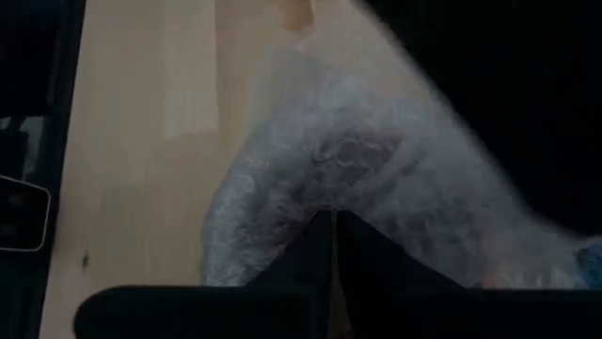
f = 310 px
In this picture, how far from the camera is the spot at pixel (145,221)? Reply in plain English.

Roughly 8.0 in.

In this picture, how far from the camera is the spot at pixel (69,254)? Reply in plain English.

Roughly 7.8 in.

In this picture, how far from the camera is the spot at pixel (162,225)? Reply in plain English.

Roughly 8.0 in.

